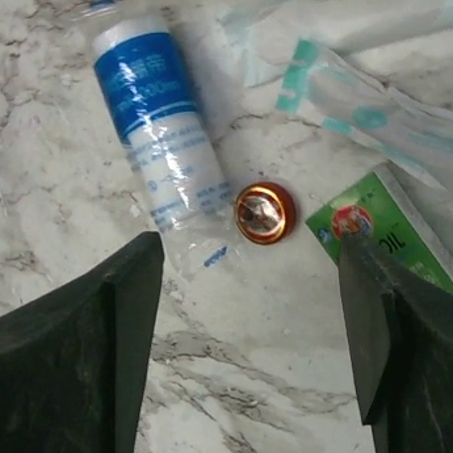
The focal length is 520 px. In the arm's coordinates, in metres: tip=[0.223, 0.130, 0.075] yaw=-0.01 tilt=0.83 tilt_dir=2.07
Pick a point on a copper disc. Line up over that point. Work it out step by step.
Copper disc: at (264, 214)
Going straight down, the gripper lands at: (311, 207)
Gap right in the picture ~ -0.026 m
Gap up in the picture ~ -0.008 m
Picture right, in the arm's axes = (cos(yaw), sin(yaw)) = (cos(-0.01), sin(-0.01)) = (1.000, -0.010)
Picture up, in the arm's axes = (-sin(yaw), cos(yaw)) = (0.010, 1.000)
Move = gap right * picture right + gap up * picture up = -0.026 * (1.000, -0.010) + (-0.008) * (0.010, 1.000) = (-0.026, -0.008) m
Goal = tip + move = (0.223, 0.130) + (-0.026, -0.008) = (0.197, 0.122) m
Distance to move = sqrt((-0.026)**2 + (-0.008)**2) = 0.027 m
Lined up before moving (within 0.02 m)? 0.027 >= 0.02, so no
